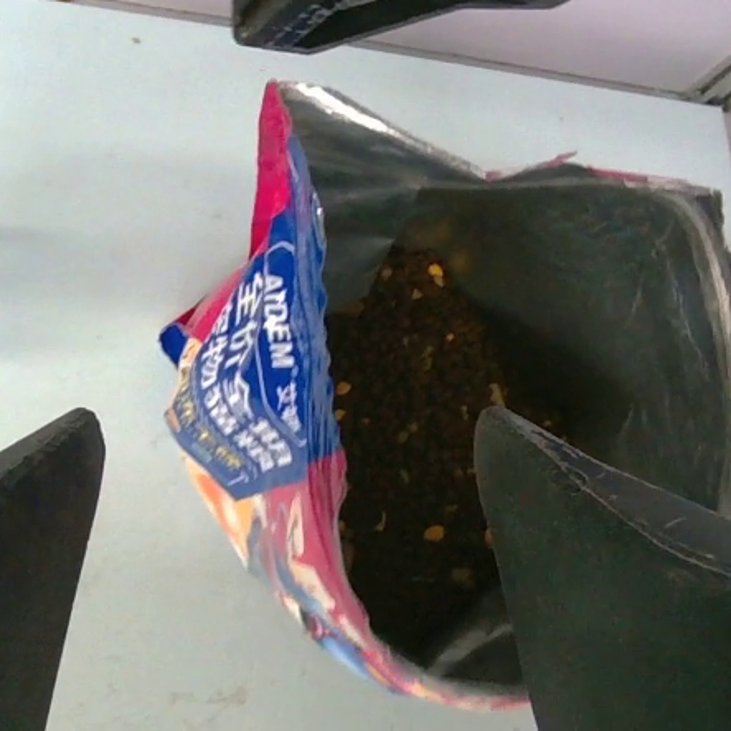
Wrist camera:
<question>Straight-line distance, gripper fingertips to the bag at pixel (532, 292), in inches? Leave out the unit.</question>
<answer>9.6</answer>
